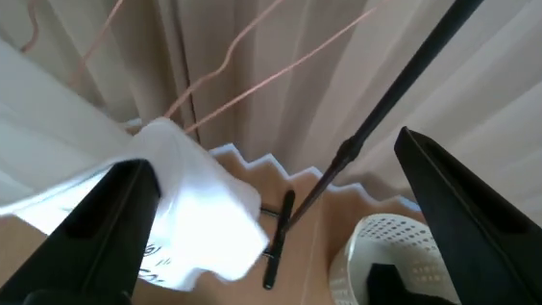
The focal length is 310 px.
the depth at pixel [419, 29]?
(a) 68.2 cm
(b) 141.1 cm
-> a
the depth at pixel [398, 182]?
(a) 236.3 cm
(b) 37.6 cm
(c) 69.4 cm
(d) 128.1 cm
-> d
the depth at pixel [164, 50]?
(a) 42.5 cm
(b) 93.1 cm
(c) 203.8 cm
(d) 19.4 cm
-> b
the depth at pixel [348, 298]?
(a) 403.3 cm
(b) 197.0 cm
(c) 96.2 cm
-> c
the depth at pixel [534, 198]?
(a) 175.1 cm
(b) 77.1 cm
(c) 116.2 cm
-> c
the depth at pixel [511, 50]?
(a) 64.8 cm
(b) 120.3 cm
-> a
